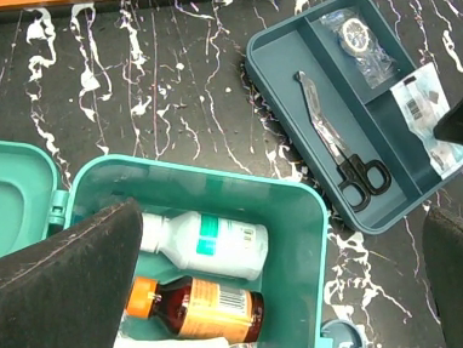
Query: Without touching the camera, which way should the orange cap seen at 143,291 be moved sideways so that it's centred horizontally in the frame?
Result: Right.
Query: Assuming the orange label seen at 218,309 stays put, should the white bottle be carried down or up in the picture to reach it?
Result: Down.
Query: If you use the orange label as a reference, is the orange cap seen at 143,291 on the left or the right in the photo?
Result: Left.
